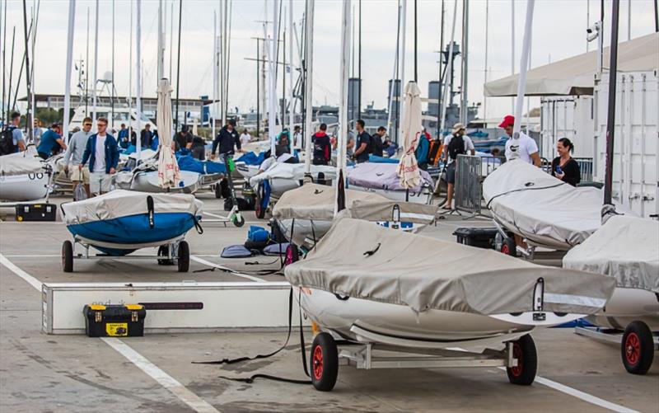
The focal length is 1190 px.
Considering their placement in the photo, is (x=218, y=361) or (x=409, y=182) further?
(x=409, y=182)

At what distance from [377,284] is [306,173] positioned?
42.4 ft

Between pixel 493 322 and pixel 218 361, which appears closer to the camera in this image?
pixel 493 322

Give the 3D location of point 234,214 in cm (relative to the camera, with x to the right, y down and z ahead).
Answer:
(-203, 18, 2533)

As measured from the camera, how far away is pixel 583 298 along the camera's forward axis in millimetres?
8984

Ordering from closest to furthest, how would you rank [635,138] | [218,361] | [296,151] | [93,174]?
1. [218,361]
2. [635,138]
3. [93,174]
4. [296,151]

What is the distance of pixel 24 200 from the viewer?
28.7 m

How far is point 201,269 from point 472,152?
1347cm

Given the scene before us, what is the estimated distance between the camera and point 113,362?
10.8m

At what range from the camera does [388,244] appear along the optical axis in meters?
10.6

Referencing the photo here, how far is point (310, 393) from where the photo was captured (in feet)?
31.8

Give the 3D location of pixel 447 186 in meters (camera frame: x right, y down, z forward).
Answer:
(2.92, -0.49, 29.42)

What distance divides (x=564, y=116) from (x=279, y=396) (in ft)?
79.1

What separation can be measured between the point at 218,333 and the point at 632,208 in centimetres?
973

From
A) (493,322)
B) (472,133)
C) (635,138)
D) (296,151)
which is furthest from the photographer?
(472,133)

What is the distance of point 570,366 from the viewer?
11.2 metres

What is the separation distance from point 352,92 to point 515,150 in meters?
44.0

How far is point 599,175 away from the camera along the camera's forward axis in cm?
2236

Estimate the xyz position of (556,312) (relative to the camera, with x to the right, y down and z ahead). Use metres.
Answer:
(1.70, 0.80, 8.91)

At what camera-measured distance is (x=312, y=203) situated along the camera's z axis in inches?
672

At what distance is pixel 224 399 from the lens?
9430 millimetres

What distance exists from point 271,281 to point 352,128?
42.0 meters

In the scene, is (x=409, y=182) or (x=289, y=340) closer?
(x=289, y=340)
